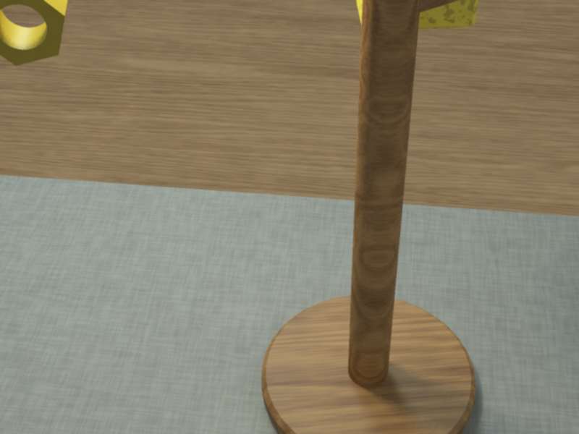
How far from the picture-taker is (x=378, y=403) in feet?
1.75

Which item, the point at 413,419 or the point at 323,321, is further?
the point at 323,321

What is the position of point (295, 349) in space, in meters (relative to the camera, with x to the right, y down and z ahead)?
(0.004, 0.083, 0.565)

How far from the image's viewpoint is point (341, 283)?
625mm

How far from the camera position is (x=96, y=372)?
1.878 feet

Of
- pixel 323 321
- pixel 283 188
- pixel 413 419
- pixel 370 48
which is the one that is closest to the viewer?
pixel 370 48

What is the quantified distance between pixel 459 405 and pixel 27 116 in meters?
1.78

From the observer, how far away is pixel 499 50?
2.29 meters

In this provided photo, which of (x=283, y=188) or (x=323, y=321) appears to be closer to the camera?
(x=323, y=321)

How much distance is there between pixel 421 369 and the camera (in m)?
0.55

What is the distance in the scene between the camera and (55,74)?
7.385 feet

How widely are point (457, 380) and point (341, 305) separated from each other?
0.298 feet

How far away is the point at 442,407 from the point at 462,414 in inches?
0.48

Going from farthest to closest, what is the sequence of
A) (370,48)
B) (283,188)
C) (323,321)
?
1. (283,188)
2. (323,321)
3. (370,48)

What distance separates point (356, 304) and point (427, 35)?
194.9 centimetres

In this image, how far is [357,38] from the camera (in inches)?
92.35

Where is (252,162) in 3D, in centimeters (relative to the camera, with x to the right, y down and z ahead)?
(-8.0, -12.0, 197.9)

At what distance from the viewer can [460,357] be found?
0.56 m

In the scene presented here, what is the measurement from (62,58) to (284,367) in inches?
75.02

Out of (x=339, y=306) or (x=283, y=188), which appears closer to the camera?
(x=339, y=306)

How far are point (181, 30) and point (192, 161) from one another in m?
0.56

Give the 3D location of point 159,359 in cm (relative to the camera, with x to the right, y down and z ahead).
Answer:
(-8.3, 9.2, 57.9)

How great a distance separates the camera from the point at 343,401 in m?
0.54
